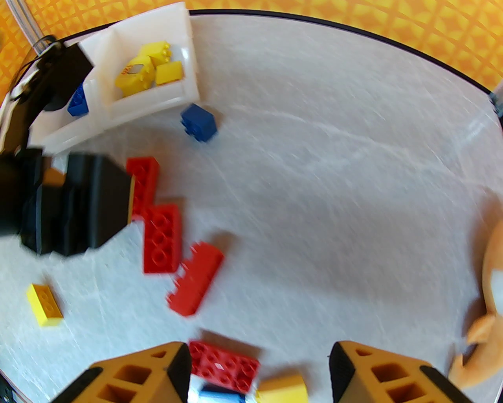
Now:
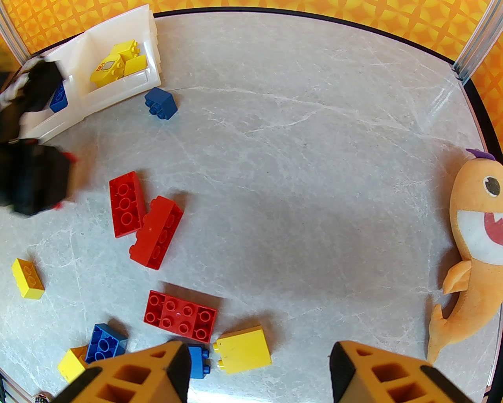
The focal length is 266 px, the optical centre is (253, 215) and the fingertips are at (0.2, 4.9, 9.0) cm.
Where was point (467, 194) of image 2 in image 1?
[501, 253]
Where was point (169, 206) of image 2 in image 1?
[212, 253]
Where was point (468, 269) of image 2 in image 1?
[491, 323]
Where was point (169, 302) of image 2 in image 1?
[210, 353]
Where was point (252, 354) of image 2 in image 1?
out of view
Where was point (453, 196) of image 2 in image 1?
[489, 252]
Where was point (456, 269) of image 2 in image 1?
[481, 322]
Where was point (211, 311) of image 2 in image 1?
[253, 364]
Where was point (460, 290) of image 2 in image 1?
[481, 341]
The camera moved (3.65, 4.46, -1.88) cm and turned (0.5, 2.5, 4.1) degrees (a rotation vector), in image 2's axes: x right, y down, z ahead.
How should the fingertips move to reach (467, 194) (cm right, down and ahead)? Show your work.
In image 1: (501, 253)
Lens distortion: too large to triangulate
Depth: about 19.8 cm
Right of the camera: about 21.7 cm
Down from the camera: about -2.2 cm
From the fingertips = (right, down, depth) - fingertips = (21.7, -2.2, 19.8) - (0.2, 4.9, 9.0) = (21.5, -7.1, 10.8) cm
If I closed now, would that point be between the fingertips? no
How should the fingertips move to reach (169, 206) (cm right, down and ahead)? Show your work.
In image 1: (212, 253)
Lens distortion: small
Corrected for the turn = (212, 253) rotated by (-0.5, -2.5, -4.1) degrees = (203, 259)
Parallax in y = 259 - 206 = 53 px
Pixels from centre = 259 - 215 = 44 px
Depth = (focal length * move down - pixels from centre * move ahead) / parallax = (266 * 4.46 - 44 * (-1.88)) / 53 = (1186.36 - (-82.72)) / 53 = 1269.08 / 53 = 23.9 cm
Right of the camera: about -8.0 cm
Down from the camera: about -0.9 cm
From the fingertips = (right, down, depth) - fingertips = (-8.0, -0.9, 23.9) - (0.2, 4.9, 9.0) = (-8.2, -5.8, 14.9) cm
If I closed now, would that point be between the fingertips? no
